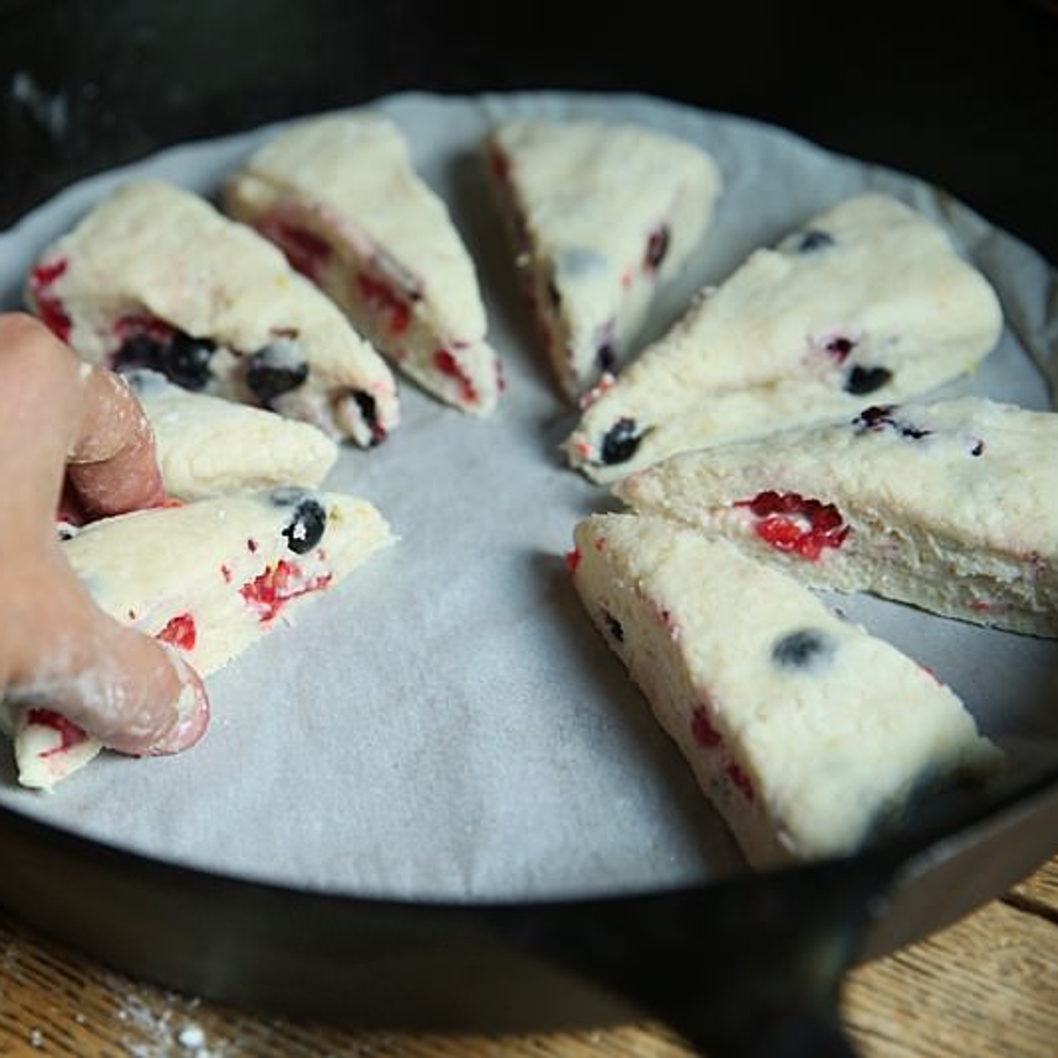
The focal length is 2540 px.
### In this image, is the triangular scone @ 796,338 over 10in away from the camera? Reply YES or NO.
YES

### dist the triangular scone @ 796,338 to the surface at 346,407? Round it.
4in

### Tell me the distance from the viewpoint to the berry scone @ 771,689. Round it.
21in

